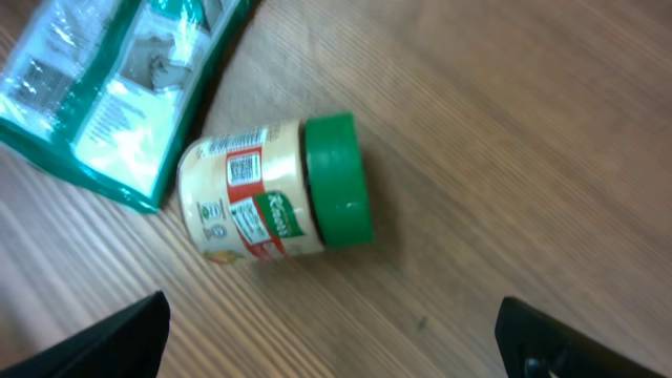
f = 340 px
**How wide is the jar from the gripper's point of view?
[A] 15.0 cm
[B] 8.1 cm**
[B]

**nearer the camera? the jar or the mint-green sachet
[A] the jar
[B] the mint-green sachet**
[A]

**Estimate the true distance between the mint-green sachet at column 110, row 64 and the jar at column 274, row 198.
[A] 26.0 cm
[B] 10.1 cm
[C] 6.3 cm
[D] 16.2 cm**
[D]

